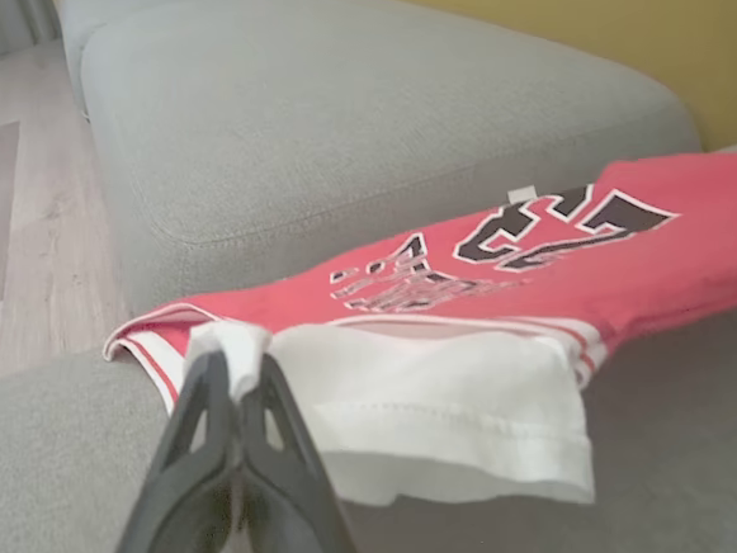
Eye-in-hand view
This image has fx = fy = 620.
[INFO] the spot at (x=17, y=254) to the garment at (x=689, y=241) dist: 1.256 meters.
[INFO] the spot at (x=10, y=208) to the spot at (x=670, y=51) dist: 1.342 meters.
[INFO] the spot at (x=421, y=141) to the spot at (x=658, y=529) dist: 0.427 meters.
